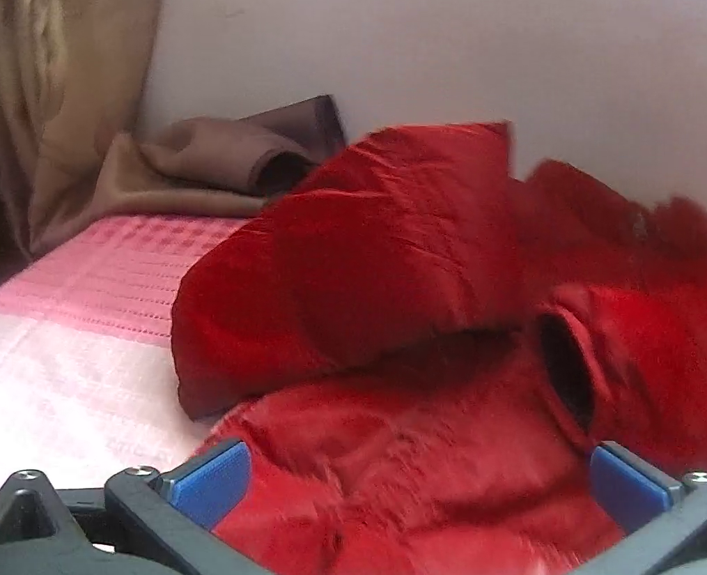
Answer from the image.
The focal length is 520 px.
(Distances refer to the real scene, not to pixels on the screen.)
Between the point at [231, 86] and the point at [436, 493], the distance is 703 millimeters.
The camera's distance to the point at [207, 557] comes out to 68 millimeters.
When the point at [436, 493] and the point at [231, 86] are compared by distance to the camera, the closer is the point at [436, 493].
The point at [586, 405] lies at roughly 240 millimeters from the camera.
